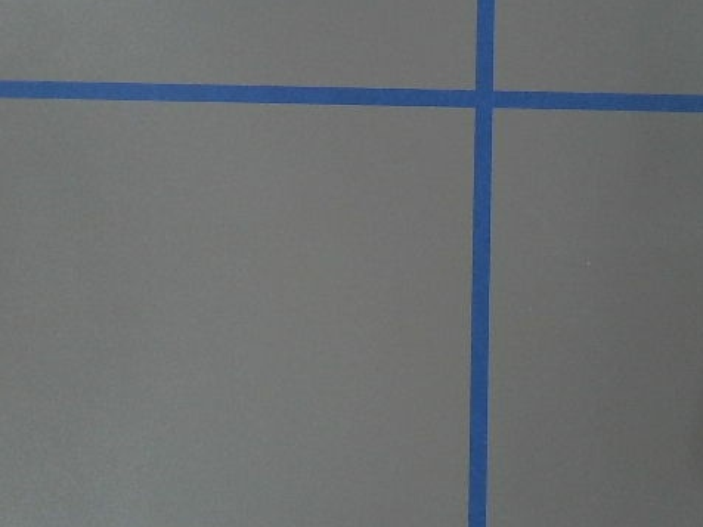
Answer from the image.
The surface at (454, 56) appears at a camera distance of 382 millimetres.
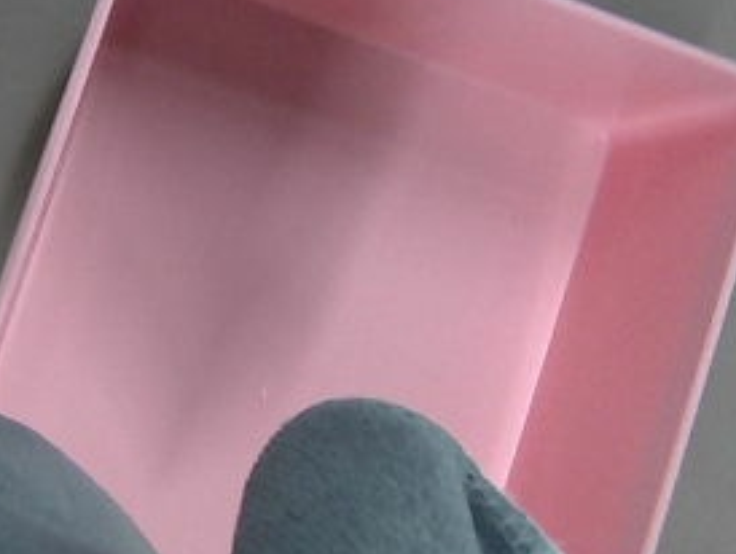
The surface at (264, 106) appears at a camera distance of 512 millimetres.
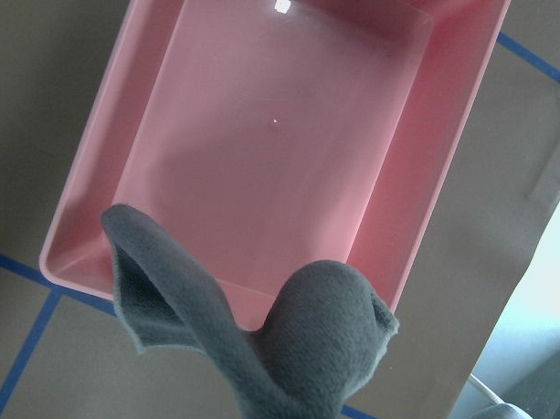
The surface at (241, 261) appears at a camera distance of 387 millimetres.
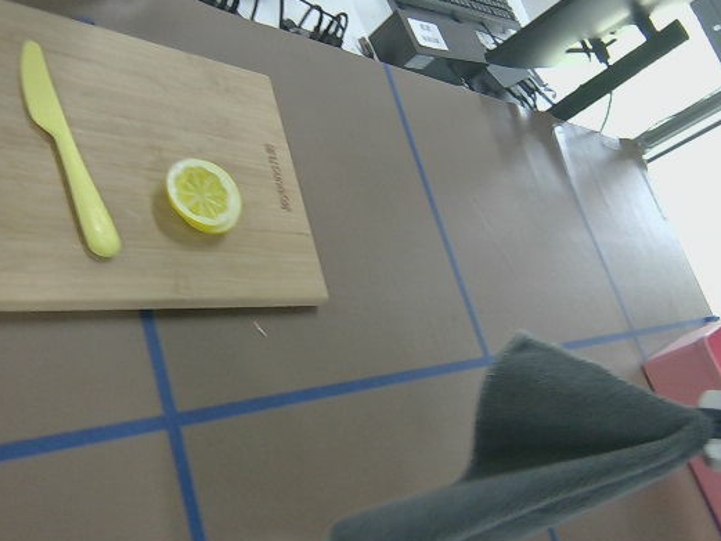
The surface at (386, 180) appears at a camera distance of 733 millimetres.
